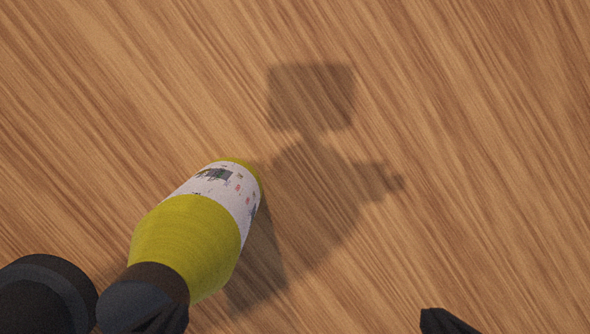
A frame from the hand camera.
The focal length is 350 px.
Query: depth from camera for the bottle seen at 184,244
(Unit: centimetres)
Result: 14.7 centimetres
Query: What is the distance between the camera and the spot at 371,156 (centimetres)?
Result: 26.7 centimetres
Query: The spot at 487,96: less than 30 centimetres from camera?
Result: Yes
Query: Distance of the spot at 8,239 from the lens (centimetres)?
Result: 29.3 centimetres
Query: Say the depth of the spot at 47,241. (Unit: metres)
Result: 0.292 metres
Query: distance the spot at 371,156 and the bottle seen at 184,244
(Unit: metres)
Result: 0.165 metres
